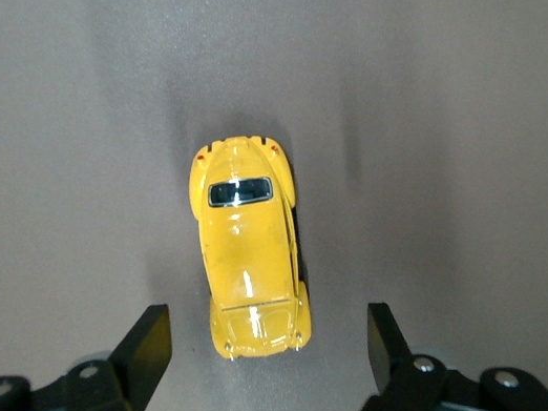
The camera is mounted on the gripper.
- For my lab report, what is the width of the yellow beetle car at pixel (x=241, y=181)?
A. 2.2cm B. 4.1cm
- B
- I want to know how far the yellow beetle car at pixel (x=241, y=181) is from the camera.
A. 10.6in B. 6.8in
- B
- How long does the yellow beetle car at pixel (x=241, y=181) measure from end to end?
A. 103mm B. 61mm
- A
